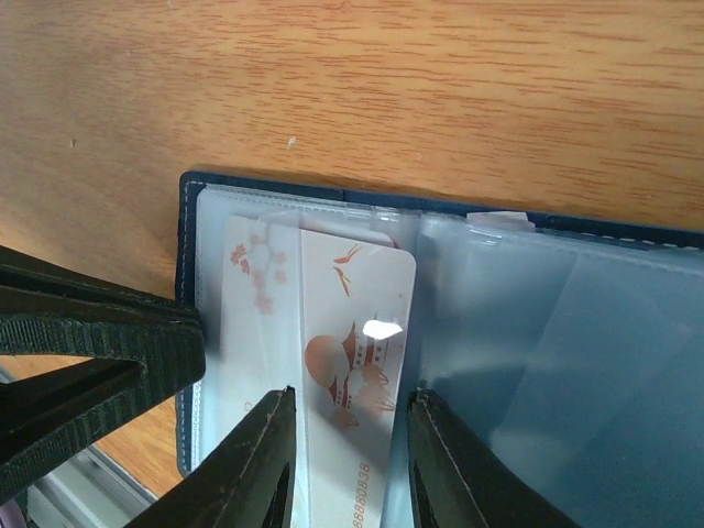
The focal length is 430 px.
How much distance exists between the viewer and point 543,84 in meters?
0.080

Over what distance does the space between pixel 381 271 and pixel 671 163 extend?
0.055m

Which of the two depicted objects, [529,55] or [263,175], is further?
[263,175]

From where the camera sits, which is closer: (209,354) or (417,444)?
(417,444)

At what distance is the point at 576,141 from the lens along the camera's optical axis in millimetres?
78

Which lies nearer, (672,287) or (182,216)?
(672,287)

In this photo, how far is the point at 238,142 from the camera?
0.392ft

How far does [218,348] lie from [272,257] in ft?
0.118

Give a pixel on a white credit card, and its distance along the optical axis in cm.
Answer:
(358, 330), 9.7 cm

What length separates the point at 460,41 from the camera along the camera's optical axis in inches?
3.39

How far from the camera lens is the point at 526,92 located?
81mm

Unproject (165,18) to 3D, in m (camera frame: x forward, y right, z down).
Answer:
(0.127, -0.054, -0.072)

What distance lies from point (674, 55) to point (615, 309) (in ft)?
0.140

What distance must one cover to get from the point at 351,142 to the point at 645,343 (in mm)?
71

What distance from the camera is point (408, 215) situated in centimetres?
9.1

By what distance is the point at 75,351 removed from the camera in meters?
0.094

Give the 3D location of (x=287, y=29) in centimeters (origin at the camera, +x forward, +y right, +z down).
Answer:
(10.6, -1.5, -5.7)

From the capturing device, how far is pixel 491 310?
84 mm
